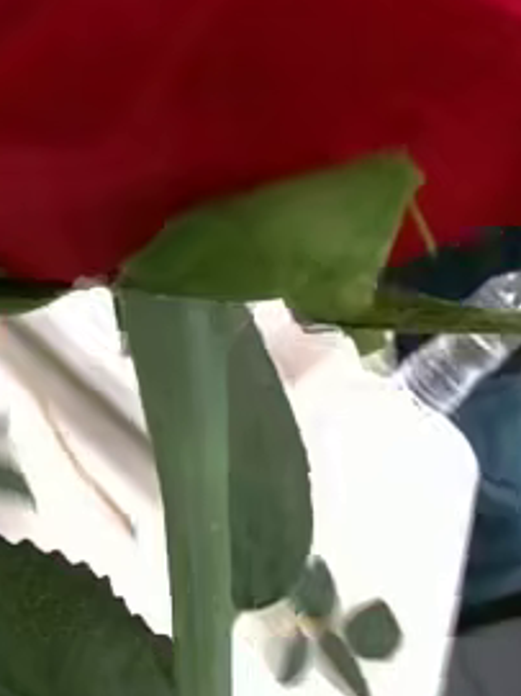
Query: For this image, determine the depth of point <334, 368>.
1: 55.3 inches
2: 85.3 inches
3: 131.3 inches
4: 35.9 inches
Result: 4
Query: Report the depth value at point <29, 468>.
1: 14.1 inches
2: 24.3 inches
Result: 2
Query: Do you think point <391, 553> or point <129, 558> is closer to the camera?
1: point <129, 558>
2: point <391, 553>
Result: 1
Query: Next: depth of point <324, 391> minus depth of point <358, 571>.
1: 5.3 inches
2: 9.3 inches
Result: 1
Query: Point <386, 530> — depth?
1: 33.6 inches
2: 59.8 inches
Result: 1
